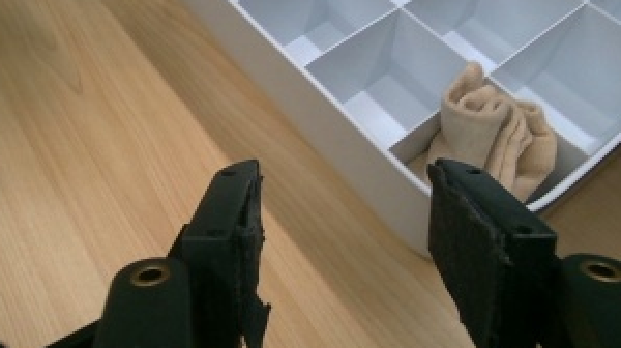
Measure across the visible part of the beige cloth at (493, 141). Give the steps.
True span ≈ 5.8 cm
Edges: (441, 116), (551, 169)
Apparent span = √((551 - 441)² + (169 - 116)²) = 122 px
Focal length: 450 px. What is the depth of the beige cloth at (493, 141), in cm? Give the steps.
Distance = focal length × true span / apparent span = 450 × 5.8 / 122 = 21.4 cm
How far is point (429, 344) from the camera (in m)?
0.217
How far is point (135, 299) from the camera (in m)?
0.062
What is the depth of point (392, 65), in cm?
28.0
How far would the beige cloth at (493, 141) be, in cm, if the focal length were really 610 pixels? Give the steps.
Distance = focal length × true span / apparent span = 610 × 5.8 / 122 = 29.0 cm
